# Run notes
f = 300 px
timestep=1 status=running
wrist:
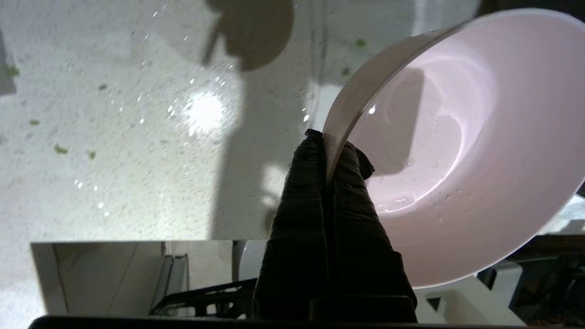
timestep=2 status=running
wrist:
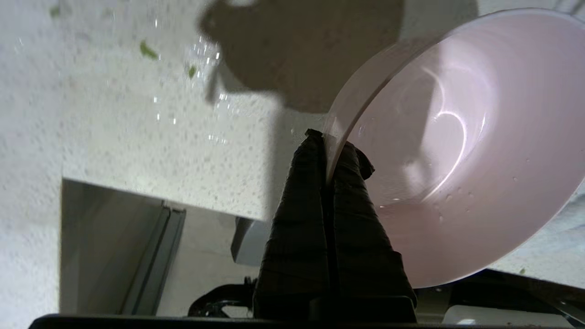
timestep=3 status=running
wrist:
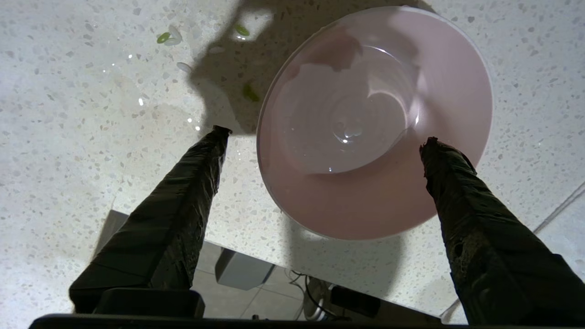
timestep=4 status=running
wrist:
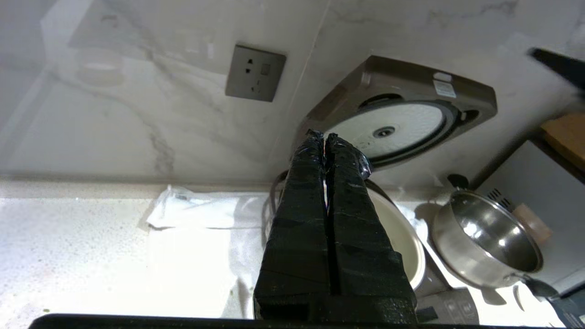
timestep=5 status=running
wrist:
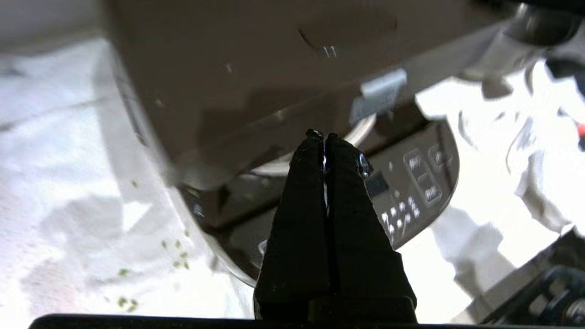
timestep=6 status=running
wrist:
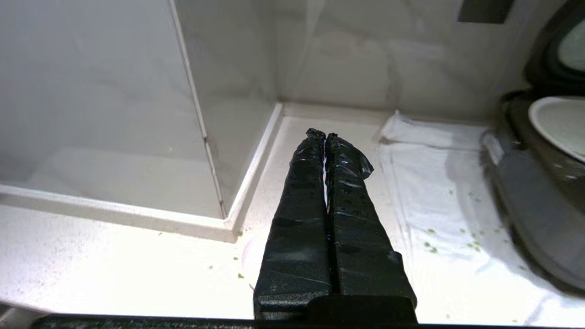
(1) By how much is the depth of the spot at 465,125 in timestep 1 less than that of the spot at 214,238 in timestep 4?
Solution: 42.3 cm
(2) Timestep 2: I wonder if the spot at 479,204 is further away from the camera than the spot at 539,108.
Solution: yep
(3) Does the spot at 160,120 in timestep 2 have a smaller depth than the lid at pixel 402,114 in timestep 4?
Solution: yep
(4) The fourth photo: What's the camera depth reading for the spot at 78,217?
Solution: 54.4 cm
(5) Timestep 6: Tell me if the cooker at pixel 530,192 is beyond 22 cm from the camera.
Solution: yep
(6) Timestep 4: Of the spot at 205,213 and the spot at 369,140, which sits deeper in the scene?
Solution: the spot at 205,213
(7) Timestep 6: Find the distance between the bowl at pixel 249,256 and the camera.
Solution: 50.5 cm
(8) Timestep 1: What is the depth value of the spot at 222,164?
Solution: 36.9 cm
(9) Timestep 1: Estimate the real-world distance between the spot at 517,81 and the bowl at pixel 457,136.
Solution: 3.9 cm
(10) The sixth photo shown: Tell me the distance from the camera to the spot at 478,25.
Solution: 60.8 cm
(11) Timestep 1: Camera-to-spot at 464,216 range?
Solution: 17.7 cm
